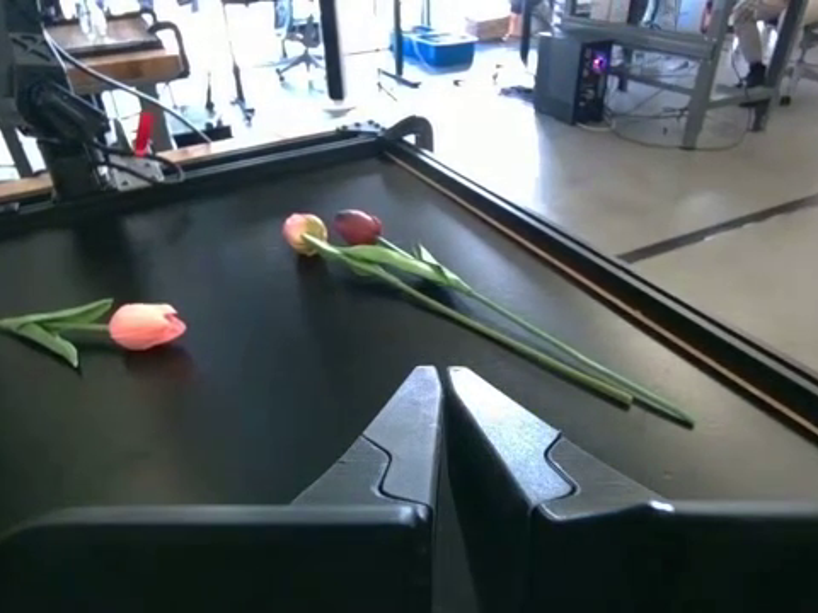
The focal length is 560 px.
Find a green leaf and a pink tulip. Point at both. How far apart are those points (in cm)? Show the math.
Green leaf: at (29, 331), depth ≈ 40.7 cm
Pink tulip: at (147, 326), depth ≈ 38.0 cm
Gap in the image plane ≈ 10.0 cm
Depth gap = 40.7 - 38.0 = 2.7 cm
Distance = sqrt(gap in the image plane^2 + depth gap^2) = sqrt(10.0^2 + 2.7^2) = 10.4 cm
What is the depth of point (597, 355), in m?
0.373
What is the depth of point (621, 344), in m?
0.380
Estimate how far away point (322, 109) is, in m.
3.612
